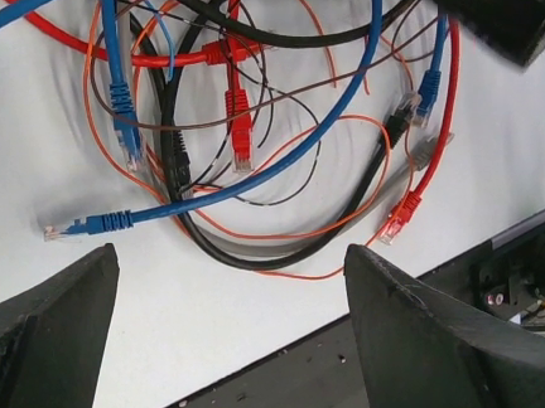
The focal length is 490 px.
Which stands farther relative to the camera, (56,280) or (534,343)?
(56,280)

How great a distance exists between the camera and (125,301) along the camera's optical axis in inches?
10.75

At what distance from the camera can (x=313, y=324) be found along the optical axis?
1.167 feet

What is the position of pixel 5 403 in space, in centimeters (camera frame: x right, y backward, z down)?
(-4.3, -7.6, 3.2)

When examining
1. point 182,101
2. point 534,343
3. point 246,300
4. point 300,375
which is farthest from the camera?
point 300,375

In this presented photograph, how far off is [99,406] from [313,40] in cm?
24.1

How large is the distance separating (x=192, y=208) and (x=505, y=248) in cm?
32.8

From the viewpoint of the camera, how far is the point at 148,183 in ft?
0.879

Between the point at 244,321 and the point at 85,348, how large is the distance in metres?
0.211

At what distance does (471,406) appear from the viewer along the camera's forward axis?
0.074 metres

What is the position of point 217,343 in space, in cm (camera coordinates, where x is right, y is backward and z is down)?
(-3.5, -31.2, 8.8)

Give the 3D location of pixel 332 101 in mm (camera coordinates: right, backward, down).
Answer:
(40, -336, -70)

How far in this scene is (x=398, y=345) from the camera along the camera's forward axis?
105mm

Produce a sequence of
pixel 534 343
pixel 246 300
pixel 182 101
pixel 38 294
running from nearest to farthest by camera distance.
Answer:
pixel 534 343
pixel 38 294
pixel 182 101
pixel 246 300

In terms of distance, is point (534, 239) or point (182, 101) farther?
point (534, 239)

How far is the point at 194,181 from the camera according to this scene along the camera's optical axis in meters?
0.278

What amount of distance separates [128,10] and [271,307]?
20.3cm

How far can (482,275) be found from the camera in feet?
1.466

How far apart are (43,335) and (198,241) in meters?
0.186

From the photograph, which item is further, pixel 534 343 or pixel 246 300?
pixel 246 300

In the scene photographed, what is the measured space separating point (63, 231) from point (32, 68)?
8.1 centimetres

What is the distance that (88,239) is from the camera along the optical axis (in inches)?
10.08

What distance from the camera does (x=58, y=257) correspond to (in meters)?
0.248
